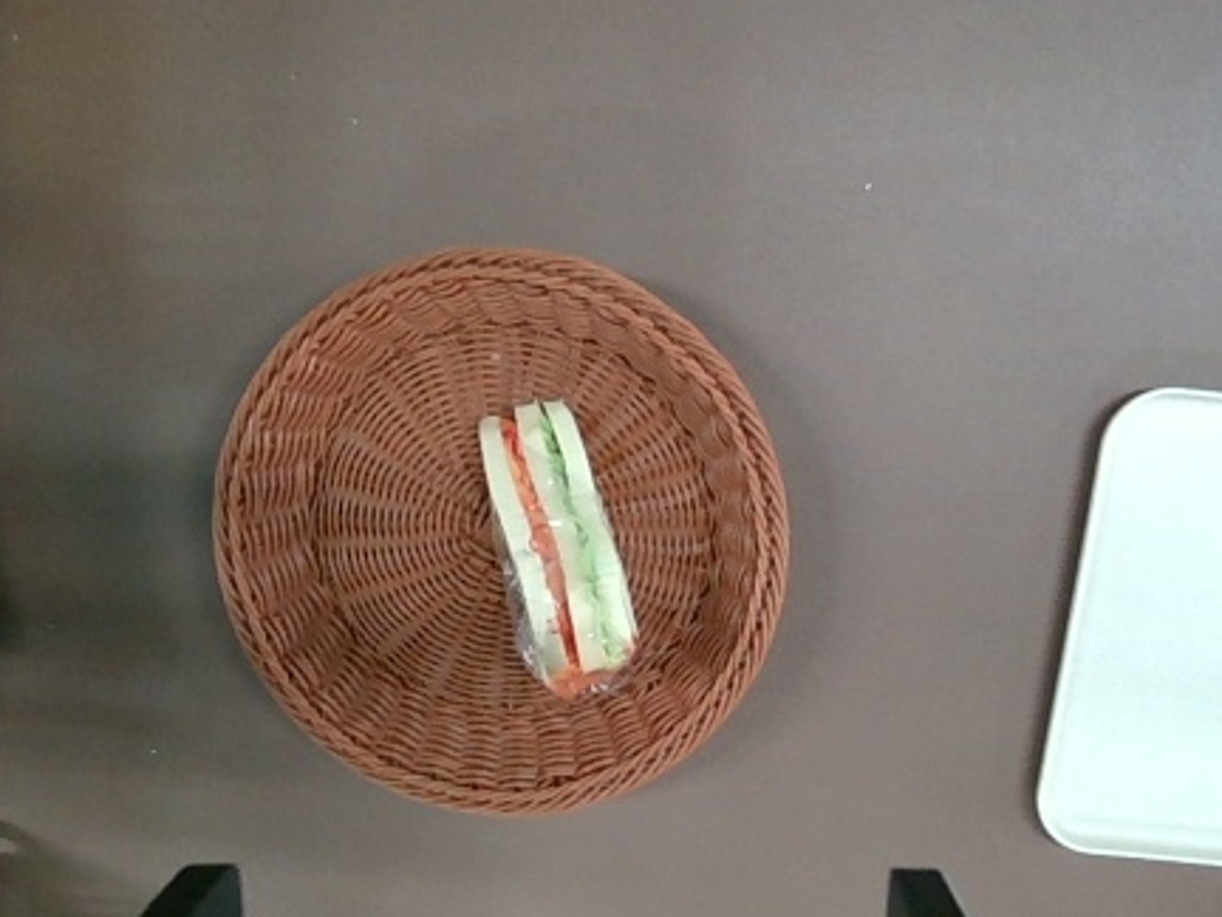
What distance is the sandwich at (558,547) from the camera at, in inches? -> Looks like 20.0 inches.
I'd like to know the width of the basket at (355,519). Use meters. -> Best guess: 0.291 meters.
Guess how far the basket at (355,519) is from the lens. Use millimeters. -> The depth is 600 millimeters.
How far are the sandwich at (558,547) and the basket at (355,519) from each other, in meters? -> approx 0.152 meters
